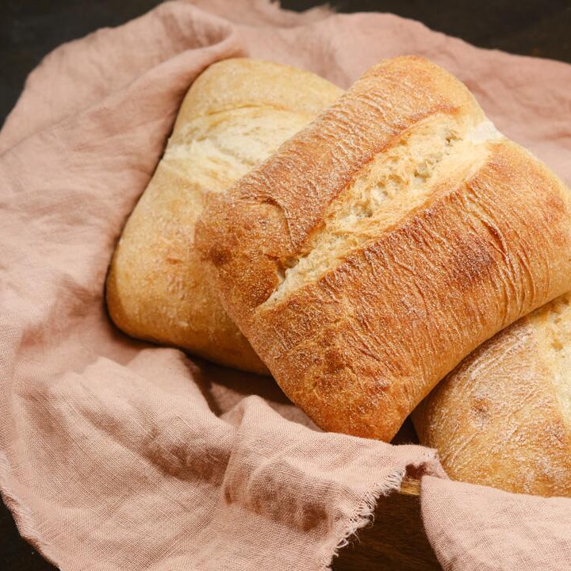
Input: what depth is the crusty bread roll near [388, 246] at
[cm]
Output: 47.0 centimeters.
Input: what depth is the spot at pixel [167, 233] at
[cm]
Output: 52.7 centimeters.
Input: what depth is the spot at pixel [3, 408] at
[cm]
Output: 47.3 centimeters.
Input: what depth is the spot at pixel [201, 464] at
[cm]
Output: 46.6 centimeters.
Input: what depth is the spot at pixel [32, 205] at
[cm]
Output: 54.1 centimeters.
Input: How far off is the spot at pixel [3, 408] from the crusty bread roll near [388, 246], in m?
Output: 0.133 meters.
